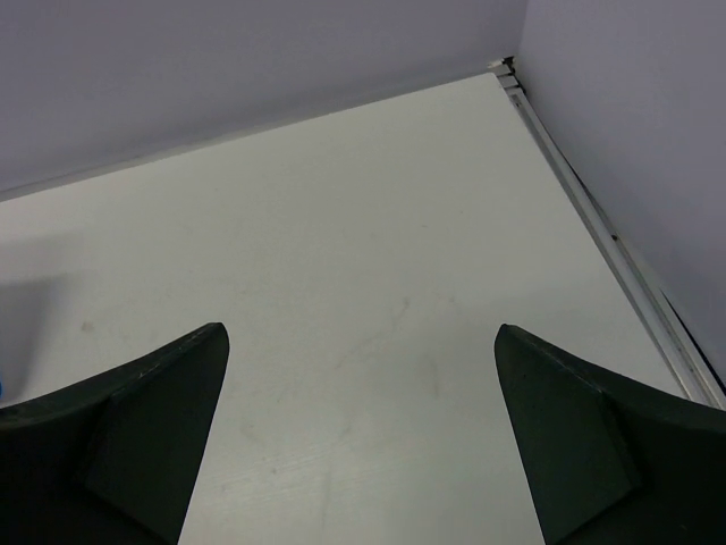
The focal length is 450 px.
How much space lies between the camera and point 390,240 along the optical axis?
552mm

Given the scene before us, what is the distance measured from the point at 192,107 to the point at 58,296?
0.33 metres

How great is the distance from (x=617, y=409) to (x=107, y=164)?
80.4cm

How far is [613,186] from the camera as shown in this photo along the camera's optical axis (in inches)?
21.13

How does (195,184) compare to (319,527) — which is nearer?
(319,527)

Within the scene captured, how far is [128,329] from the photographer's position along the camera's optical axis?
1.777ft

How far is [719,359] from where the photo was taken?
1.425ft

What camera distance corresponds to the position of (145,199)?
647 millimetres

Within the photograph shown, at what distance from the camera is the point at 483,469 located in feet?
1.35

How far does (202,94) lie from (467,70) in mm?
406

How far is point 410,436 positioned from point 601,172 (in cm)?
39.8

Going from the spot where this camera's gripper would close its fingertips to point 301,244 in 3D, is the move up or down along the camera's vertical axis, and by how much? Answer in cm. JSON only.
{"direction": "up", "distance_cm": 5.2}

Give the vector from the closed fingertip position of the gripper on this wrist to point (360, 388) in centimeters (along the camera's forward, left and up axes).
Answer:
(31.7, -0.2, -10.4)

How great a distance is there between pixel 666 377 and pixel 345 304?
0.33m

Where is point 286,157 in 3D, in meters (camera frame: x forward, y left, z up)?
(0.649, 0.108, 0.165)

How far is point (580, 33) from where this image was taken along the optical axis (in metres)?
0.53

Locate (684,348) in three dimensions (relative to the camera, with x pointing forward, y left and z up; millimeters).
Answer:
(442, -325, -77)

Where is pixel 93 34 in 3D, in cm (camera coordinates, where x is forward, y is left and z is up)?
(54.7, 33.1, 29.3)

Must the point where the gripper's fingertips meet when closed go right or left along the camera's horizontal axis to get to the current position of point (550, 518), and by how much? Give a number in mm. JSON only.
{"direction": "right", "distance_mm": 49}

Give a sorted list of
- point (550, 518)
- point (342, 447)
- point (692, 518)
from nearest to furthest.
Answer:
point (692, 518) < point (550, 518) < point (342, 447)

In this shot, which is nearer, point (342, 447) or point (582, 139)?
point (342, 447)

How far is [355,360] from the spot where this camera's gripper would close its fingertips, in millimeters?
342

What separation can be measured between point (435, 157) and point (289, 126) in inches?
9.07

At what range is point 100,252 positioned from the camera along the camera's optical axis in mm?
609

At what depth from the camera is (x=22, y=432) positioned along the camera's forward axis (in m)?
0.06

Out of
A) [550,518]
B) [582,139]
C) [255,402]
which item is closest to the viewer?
[550,518]

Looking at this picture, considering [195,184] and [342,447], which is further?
[195,184]
